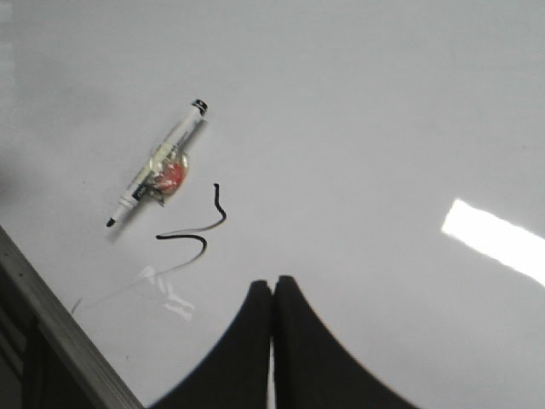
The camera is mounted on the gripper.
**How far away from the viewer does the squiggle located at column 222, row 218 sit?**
341 millimetres.

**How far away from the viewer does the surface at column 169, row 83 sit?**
433 millimetres.

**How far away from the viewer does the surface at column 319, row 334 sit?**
84 millimetres.

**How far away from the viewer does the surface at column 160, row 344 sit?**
307 millimetres.

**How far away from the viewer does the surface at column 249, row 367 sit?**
72 millimetres.

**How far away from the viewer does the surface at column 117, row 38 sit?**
491 millimetres.

